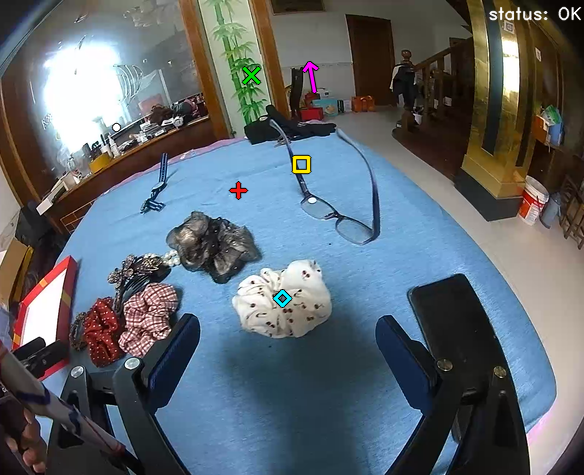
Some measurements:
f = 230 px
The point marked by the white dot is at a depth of 1.803 meters.
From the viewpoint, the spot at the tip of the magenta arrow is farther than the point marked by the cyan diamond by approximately 2.979 meters.
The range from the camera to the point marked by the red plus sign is 0.416 meters.
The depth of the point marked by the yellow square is 0.454 meters.
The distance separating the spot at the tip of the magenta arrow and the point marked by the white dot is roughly 3.291 meters.
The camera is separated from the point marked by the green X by 0.779 meters.
